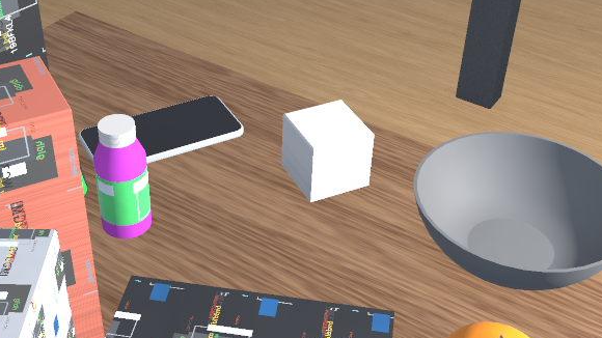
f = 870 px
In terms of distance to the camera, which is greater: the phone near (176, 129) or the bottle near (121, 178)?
the phone
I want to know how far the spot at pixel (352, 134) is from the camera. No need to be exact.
78 cm
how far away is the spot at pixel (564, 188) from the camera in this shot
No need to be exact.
78 cm
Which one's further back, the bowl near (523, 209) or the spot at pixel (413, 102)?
the spot at pixel (413, 102)
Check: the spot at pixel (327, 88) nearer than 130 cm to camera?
no
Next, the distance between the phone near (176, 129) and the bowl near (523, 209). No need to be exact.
34 cm
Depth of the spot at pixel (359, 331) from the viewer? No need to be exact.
64 cm
